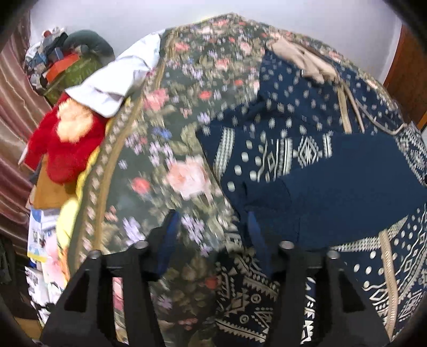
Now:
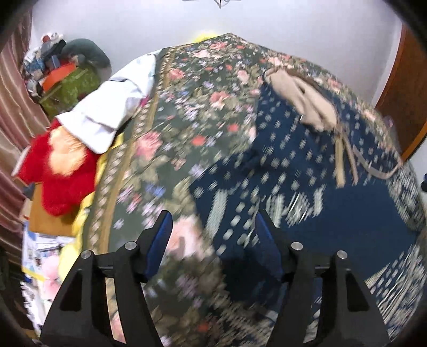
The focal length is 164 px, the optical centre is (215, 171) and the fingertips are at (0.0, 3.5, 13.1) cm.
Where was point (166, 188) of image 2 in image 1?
[173, 131]
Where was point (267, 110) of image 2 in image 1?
[269, 67]
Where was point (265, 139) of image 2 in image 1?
[269, 87]
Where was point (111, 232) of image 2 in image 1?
[114, 172]
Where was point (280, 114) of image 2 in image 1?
[282, 70]
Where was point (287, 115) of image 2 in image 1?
[289, 71]
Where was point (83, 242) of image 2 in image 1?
[85, 192]
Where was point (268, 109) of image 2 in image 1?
[270, 66]
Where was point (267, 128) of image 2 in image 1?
[271, 80]
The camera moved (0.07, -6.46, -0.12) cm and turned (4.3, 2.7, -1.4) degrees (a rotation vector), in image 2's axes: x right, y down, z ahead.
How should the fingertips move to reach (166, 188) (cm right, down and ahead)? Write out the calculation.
In image 1: (173, 131)
Lens distortion: small
With the camera's turn undone = (173, 131) rotated by (-4.3, -2.7, 1.4) degrees = (166, 142)
Parallax in y = 142 - 188 = -46 px
Pixels from centre = 142 - 171 = -29 px
Depth = (focal length · move down - pixels from centre · move ahead) / parallax = (164 · (-6.46) - (-29) · (-0.12)) / (-46) = (-1059.44 - 3.48) / (-46) = -1062.92 / (-46) = 23.1 cm
Right of the camera = (x - centre x) · depth / focal length = (166 - 215) · 23.1 / 164 = -6.9 cm
Down from the camera = (y - centre y) · depth / focal length = (188 - 171) · 23.1 / 164 = 2.4 cm
Offset = (right, down, depth) - fingertips = (-6.9, 2.4, 23.1) - (0.0, 3.5, 13.1) = (-6.9, -1.1, 10.0) cm
Between the fingers? no
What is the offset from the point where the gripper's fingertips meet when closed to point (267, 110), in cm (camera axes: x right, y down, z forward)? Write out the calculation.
In image 1: (269, 67)
Lens distortion: too large to triangulate
Depth ≈ 27.2 cm
Right of the camera ≈ 9.5 cm
Down from the camera ≈ -11.1 cm
Offset = (right, down, depth) - fingertips = (9.5, -11.1, 27.2) - (0.0, 3.5, 13.1) = (9.5, -14.6, 14.1) cm
Between the fingers? no
